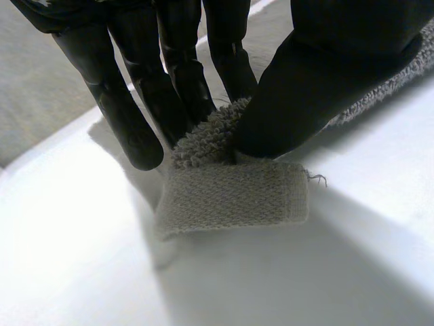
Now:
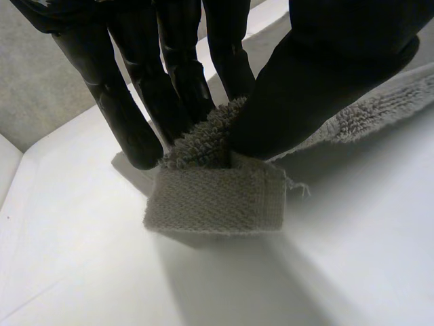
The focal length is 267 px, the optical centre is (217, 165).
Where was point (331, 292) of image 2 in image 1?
out of view
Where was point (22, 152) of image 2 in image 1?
[3, 168]
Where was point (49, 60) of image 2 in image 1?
[34, 60]
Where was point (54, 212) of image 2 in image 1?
[11, 235]
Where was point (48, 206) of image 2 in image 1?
[7, 227]
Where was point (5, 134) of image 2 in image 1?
out of view
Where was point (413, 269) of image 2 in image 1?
out of view
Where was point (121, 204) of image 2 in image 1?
[97, 218]
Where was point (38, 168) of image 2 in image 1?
[12, 182]
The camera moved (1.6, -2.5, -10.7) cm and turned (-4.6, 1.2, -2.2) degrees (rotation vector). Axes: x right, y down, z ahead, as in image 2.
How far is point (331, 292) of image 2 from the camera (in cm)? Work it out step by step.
In image 1: out of view, so can't triangulate
Depth ~ 16.1 cm
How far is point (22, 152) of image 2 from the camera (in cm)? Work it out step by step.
In image 1: (3, 168)
Lens distortion: small
Without the rotation = (3, 168) rotated by (4.6, -1.2, 2.2) degrees = (-7, 138)
Shift in x = -7 - 22 = -29 px
Pixels from centre = -7 - 217 = -224 px
Depth = (focal length * move right - pixels from centre * move ahead) / shift = (267 * 1.6 - (-224) * (-10.7)) / (-29) = (427.2 - 2396.8) / (-29) = -1969.6 / (-29) = 67.9 cm
